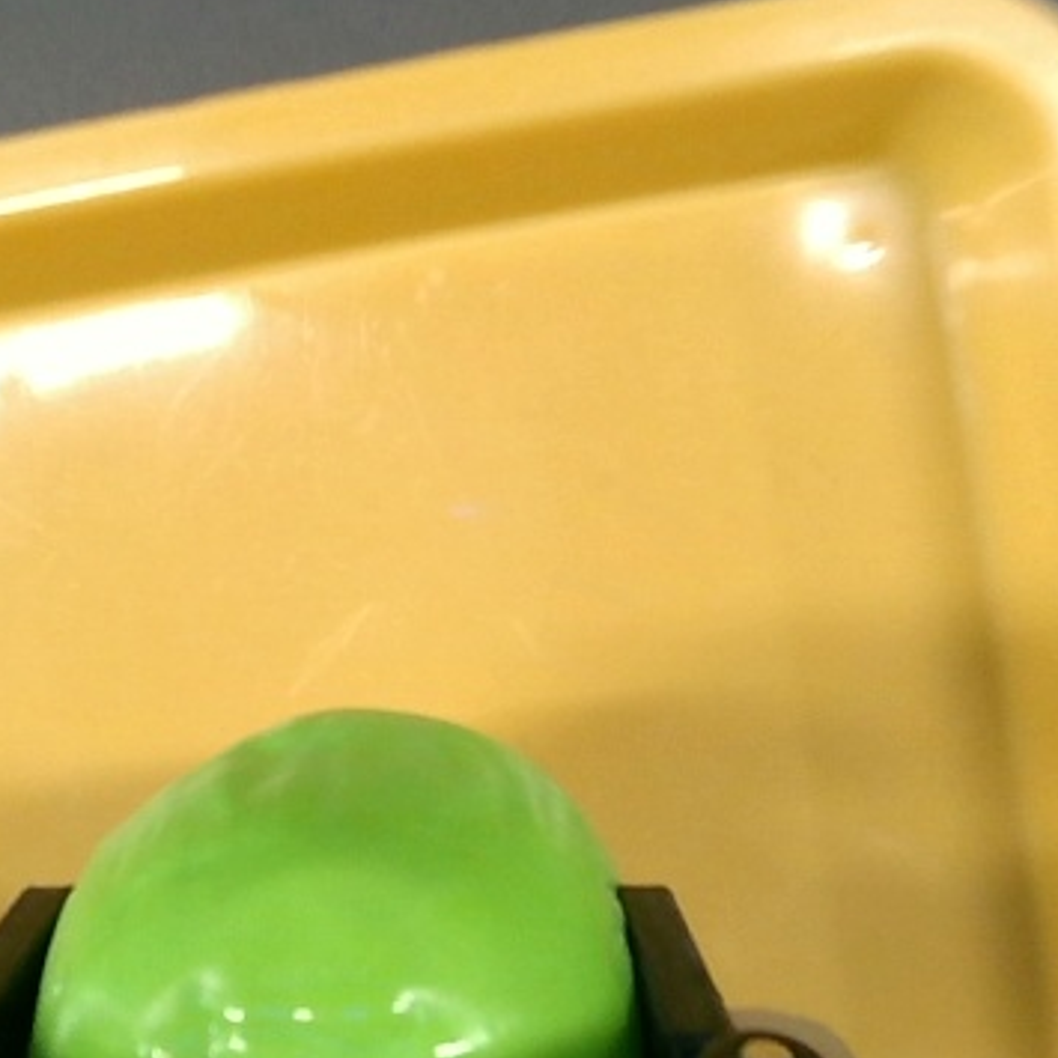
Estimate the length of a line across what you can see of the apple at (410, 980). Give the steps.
Actual size ≈ 6.6 cm
Edges: (43, 980), (630, 980)
Size in the image = 630 - 43 = 587 px
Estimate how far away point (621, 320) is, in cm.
22.5
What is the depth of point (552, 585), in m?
0.228
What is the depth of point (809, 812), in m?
0.226
